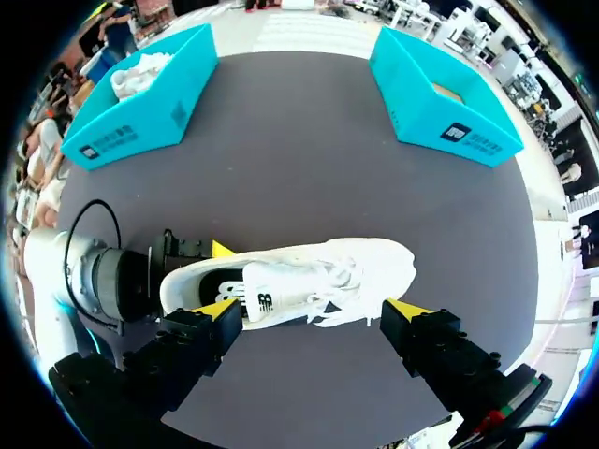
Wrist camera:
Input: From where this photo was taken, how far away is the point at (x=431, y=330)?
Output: About 6.3 cm from the camera.
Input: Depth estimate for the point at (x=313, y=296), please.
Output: 17.0 cm, roughly.
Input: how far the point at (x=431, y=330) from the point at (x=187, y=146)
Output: Roughly 39.7 cm.
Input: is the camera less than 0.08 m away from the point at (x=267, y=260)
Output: no
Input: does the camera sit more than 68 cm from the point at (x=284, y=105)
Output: no
